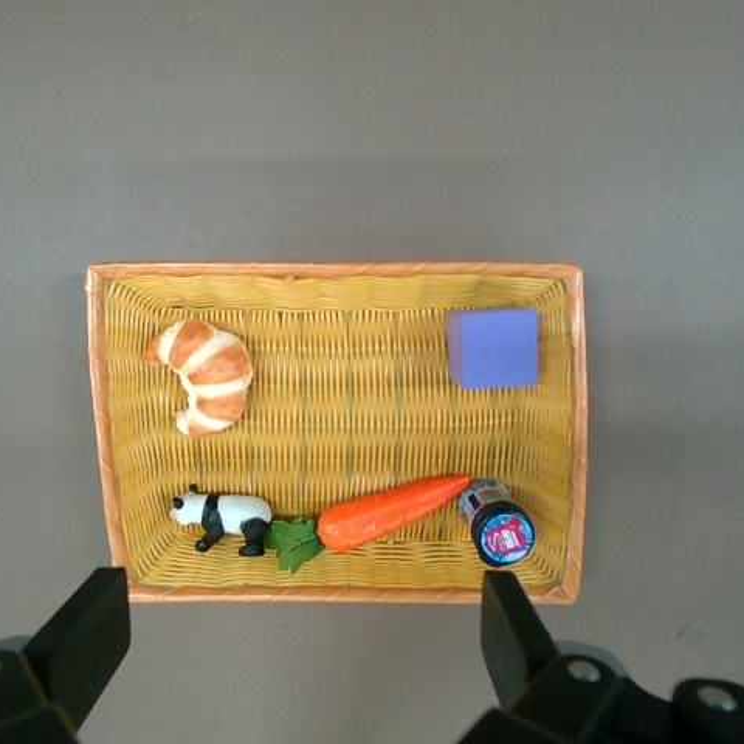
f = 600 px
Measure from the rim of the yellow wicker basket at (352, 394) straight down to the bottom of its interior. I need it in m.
0.06 m

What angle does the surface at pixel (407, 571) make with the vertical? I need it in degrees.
11°

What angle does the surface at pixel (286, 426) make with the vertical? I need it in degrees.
89°

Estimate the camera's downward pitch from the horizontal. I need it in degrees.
83°

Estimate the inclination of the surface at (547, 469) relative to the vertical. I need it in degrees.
23°

